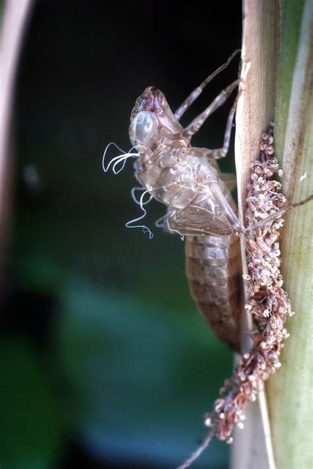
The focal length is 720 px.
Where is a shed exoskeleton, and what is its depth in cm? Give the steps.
Pixel: (193, 198)
Endpoints: (158, 90), (235, 346)
Span in pixels = √((235 - 158)² + (346 - 90)²) = 267 px
Real span ≈ 3.5 cm
Distance from the camera = focal length × real span / span in pixels = 720 × 3.5 / 267 = 9.4 cm
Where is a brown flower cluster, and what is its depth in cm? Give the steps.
Pixel: (260, 293)
Endpoints: (231, 440), (271, 129)
Span in pixels = √((271 - 231)² + (440 - 129)²) = 314 px
Real span ≈ 3.5 cm
Distance from the camera = focal length × real span / span in pixels = 720 × 3.5 / 314 = 8.0 cm
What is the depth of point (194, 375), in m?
0.12
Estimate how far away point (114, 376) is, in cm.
11.9
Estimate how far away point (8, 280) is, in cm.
12.7
